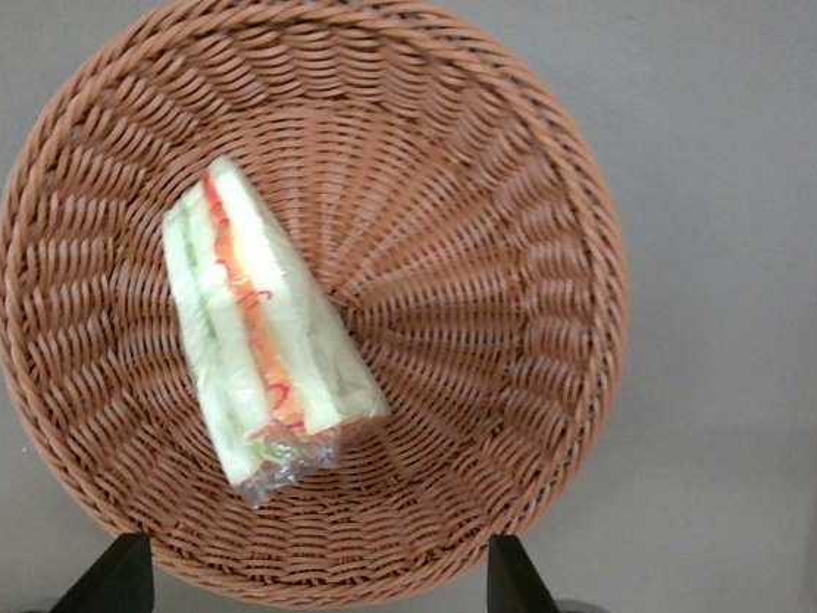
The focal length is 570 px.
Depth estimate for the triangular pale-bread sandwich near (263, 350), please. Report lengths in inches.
It's 8.2 inches away.
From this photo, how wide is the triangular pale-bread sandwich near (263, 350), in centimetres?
The triangular pale-bread sandwich near (263, 350): about 6.0 centimetres.
